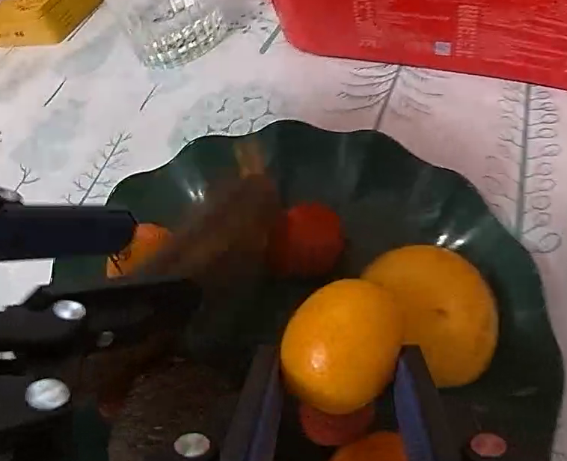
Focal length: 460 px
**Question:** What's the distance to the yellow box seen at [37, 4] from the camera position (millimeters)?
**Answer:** 373

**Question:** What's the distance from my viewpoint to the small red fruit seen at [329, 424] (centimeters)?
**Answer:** 14.8

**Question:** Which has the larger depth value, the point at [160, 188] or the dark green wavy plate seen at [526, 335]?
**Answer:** point at [160, 188]

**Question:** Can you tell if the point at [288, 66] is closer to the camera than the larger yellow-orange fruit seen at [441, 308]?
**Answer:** nope

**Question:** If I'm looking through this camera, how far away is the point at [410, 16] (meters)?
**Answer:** 0.231

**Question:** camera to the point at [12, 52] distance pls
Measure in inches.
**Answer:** 17.0

